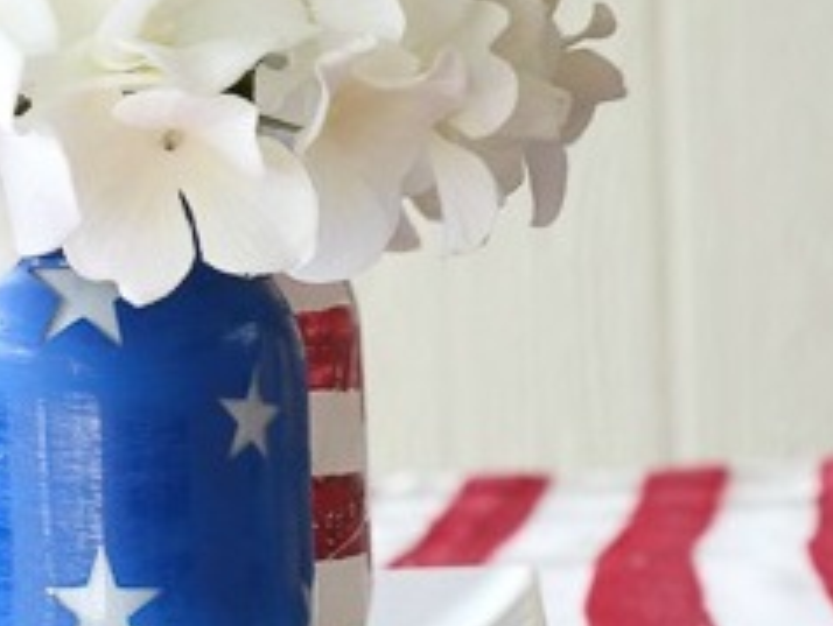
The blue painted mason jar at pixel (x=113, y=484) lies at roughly 1.30 m from the camera.
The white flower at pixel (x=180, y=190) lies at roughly 1.26 m from the camera.
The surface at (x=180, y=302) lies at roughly 1.30 m from the camera.
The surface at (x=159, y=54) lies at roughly 1.23 m from the camera.
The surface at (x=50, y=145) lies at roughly 1.23 m from the camera.
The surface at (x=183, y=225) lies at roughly 1.26 m from the camera.
